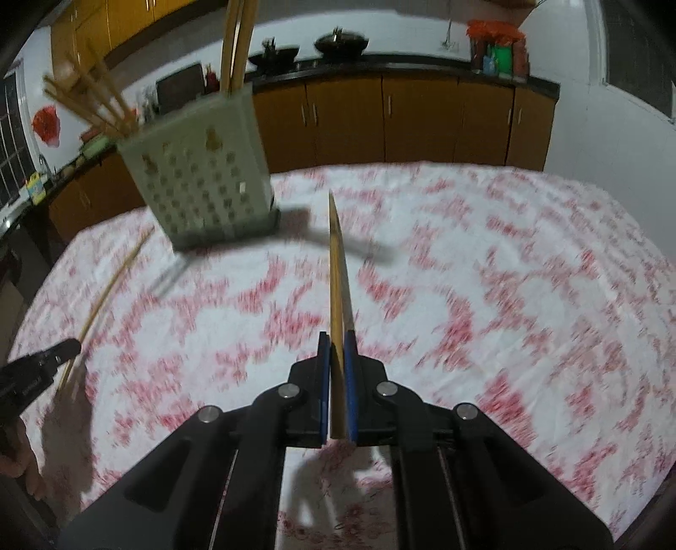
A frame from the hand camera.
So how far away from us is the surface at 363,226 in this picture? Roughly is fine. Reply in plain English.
The surface at 363,226 lies at roughly 10 inches from the camera.

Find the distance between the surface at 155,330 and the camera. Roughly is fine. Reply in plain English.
Measured from the camera, the surface at 155,330 is 7 inches away.

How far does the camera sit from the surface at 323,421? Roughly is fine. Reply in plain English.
Measured from the camera, the surface at 323,421 is 3 inches away.

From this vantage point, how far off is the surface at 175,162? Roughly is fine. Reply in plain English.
From the lens, the surface at 175,162 is about 7 inches away.

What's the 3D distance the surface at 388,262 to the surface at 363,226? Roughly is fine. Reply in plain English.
As the crow flies, the surface at 388,262 to the surface at 363,226 is 2 inches.

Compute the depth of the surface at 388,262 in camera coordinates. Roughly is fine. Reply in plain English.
The surface at 388,262 sits 8 inches from the camera.

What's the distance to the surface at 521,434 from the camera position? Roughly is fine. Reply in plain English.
The estimated depth of the surface at 521,434 from the camera is 4 inches.

